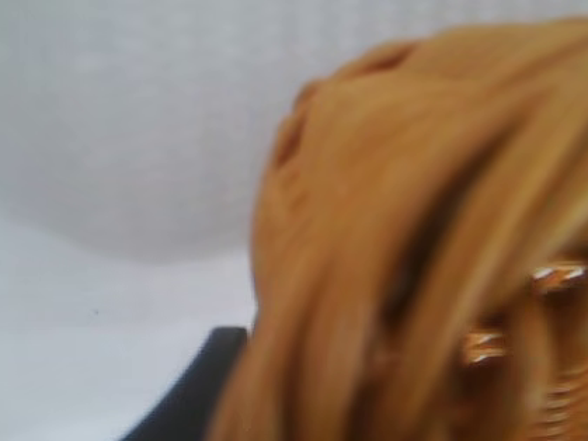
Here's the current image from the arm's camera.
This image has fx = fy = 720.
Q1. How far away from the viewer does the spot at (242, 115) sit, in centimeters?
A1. 20.4 centimeters.

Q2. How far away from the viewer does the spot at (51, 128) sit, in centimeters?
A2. 18.7 centimeters.

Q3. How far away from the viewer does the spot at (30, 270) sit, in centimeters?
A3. 20.1 centimeters.

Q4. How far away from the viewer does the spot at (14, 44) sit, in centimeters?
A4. 17.6 centimeters.

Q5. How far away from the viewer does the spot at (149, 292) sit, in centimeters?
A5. 21.8 centimeters.

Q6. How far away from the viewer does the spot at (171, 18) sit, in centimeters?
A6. 18.6 centimeters.

